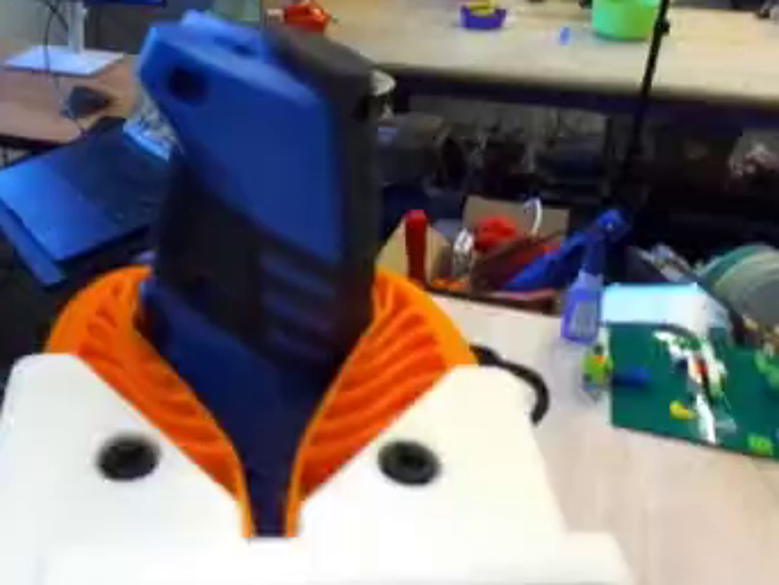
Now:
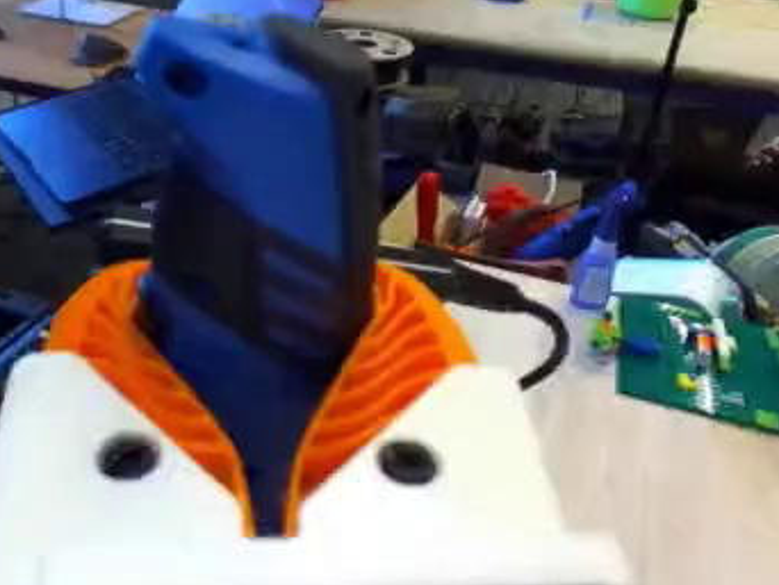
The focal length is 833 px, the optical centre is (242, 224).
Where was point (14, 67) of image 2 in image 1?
[1, 121]
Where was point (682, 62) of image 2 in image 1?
[659, 81]
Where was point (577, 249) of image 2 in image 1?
[565, 282]
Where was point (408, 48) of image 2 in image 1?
[390, 84]
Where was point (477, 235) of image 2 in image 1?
[467, 269]
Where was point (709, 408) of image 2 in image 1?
[702, 436]
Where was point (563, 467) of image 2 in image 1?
[562, 505]
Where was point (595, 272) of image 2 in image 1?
[583, 305]
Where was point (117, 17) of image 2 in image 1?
[101, 65]
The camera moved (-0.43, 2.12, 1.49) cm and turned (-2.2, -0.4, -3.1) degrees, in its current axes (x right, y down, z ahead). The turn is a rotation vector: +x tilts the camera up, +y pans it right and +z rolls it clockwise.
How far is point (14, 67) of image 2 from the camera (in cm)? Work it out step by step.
In image 1: (1, 121)
Lens distortion: small
Without the rotation = (1, 121) rotated by (2.2, 0.4, 3.1) degrees = (13, 76)
Disparity in y = 76 − 67 = 9 px, too small to triangulate
Estimated depth ≈ 183.8 cm
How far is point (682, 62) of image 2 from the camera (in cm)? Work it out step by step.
In image 1: (659, 81)
Lens distortion: small
Without the rotation = (659, 81) rotated by (2.2, 0.4, 3.1) degrees = (677, 71)
Disparity in y = 71 − 62 = 9 px, too small to triangulate
Estimated depth ≈ 213.0 cm
